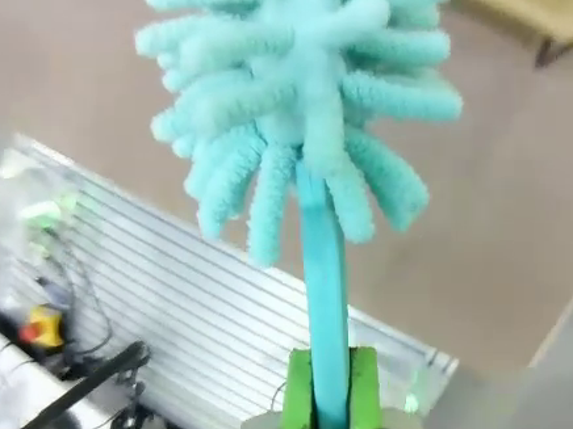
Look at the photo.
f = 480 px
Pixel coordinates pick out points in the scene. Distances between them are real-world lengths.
Input: how far apart pixel (75, 24) and pixel (95, 423)
A rough figure will do. Use a full sentence.
Output: Pixel (75, 24) and pixel (95, 423) are 81 cm apart.
Input: Is pixel (563, 162) less than 100 cm out from the lens? (Y/N)
Output: Y
Input: Say whether pixel (218, 256) is located less than 150 cm from the camera that shot this. (Y/N)
Output: Y
Input: Could you estimate how far pixel (95, 423) is from the camera? A rough figure will do. Use a full sentence.
Output: The range from the camera to pixel (95, 423) is 92 cm.
Input: Pixel (13, 113): more than 150 cm from the lens or not? (Y/N)
Output: N
Input: Which object lies further away from the lens, pixel (21, 180) or pixel (75, 24)? Use a full sentence.
Output: Of pixel (21, 180) and pixel (75, 24), the more distant from the viewpoint is pixel (21, 180).
